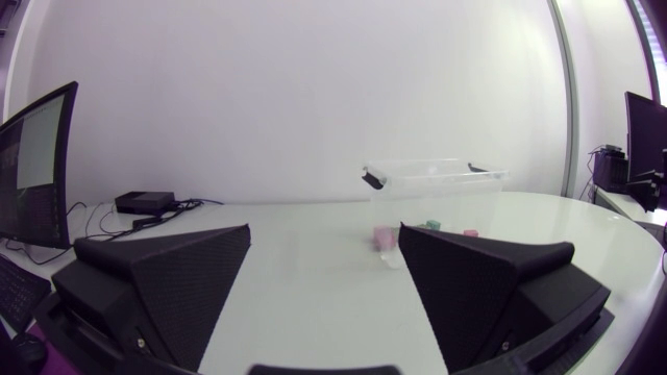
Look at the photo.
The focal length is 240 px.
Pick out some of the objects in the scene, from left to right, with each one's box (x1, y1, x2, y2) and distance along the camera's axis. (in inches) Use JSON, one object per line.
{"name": "black cable", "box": [85, 199, 208, 242], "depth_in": 28.2}
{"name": "black rectangular box", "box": [115, 192, 175, 216], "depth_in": 25.3}
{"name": "clear plastic bin", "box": [364, 159, 509, 267], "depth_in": 14.2}

